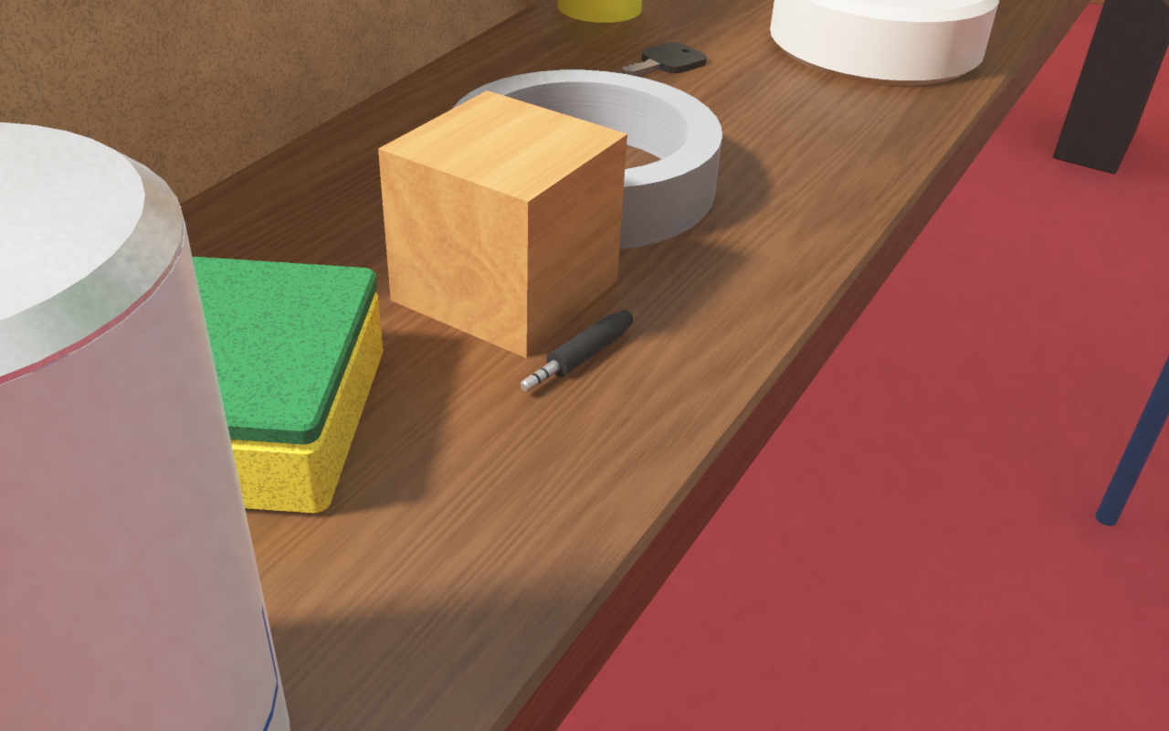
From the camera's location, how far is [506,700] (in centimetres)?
22.4

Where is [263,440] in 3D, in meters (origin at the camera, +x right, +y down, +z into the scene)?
(-0.074, 0.017, 0.248)

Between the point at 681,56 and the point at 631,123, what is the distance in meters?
0.09

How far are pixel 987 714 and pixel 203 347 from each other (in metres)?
1.22

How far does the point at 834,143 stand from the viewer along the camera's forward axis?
0.44 m

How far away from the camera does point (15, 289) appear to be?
0.400 feet

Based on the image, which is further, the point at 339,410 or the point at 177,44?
the point at 177,44

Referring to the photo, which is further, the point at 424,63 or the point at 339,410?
the point at 424,63

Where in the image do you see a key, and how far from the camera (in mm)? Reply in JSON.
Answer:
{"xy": [668, 59], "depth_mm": 500}

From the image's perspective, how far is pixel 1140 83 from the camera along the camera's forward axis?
2156 millimetres

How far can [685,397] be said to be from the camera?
0.31 m

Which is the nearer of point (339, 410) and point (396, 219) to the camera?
point (339, 410)

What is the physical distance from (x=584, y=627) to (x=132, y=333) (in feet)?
0.46

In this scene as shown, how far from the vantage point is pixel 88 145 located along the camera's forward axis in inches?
5.93

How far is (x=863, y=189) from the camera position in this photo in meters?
0.41

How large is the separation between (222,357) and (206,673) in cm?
11.6

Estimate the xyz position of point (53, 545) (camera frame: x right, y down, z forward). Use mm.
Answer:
(-64, 22, 131)

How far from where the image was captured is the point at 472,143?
313mm
